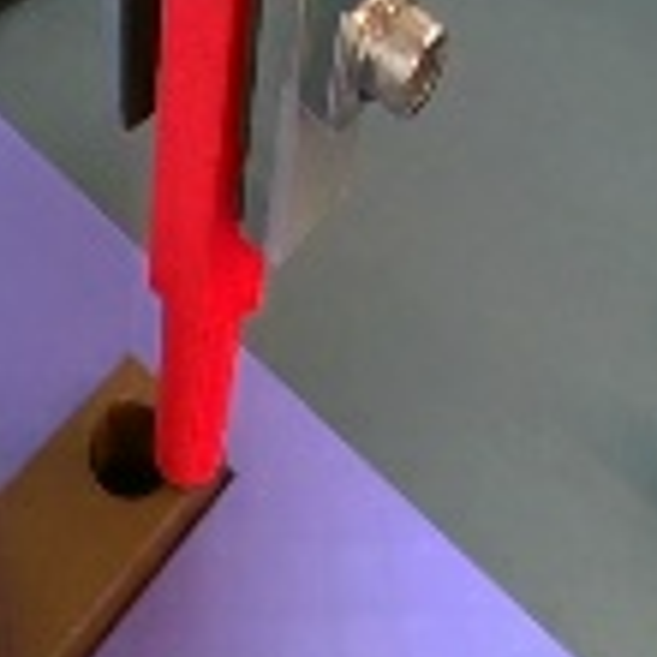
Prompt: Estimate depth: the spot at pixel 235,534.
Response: 20.7 centimetres.

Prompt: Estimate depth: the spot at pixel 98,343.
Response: 22.5 centimetres.

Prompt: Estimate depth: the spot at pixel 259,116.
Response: 12.7 centimetres.

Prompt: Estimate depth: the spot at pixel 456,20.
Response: 41.2 centimetres.

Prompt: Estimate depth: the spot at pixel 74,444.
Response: 19.9 centimetres.

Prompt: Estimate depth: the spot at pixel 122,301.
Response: 23.3 centimetres.

